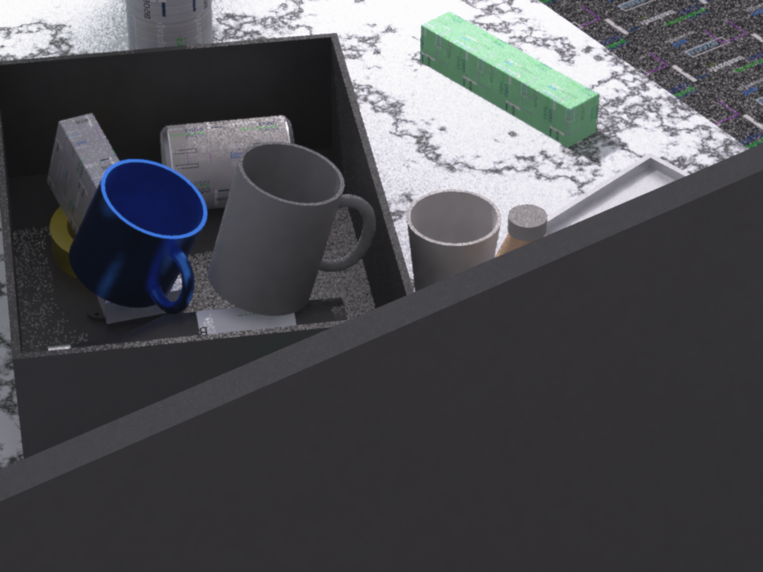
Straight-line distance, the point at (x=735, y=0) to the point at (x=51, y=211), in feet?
7 ft.
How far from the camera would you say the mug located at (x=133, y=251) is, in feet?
6 ft.
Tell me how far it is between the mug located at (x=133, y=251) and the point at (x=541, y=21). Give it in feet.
2 ft.
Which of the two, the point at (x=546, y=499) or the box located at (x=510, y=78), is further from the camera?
The box located at (x=510, y=78).
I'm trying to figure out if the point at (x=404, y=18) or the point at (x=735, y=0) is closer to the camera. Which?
The point at (x=404, y=18).
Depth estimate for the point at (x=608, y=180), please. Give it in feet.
7 ft.
